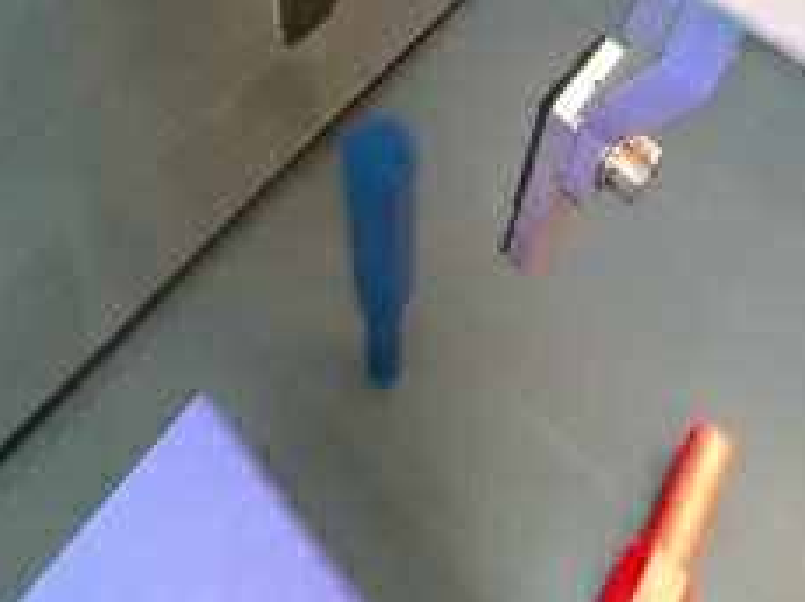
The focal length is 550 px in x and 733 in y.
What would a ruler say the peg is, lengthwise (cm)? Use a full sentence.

Taking its longest dimension, the peg measures about 9.8 cm.

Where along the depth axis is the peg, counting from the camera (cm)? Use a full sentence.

Relative to the camera, the peg sits at a depth of 17.0 cm.

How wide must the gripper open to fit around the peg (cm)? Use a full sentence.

The breadth of the peg is about 1.9 cm.

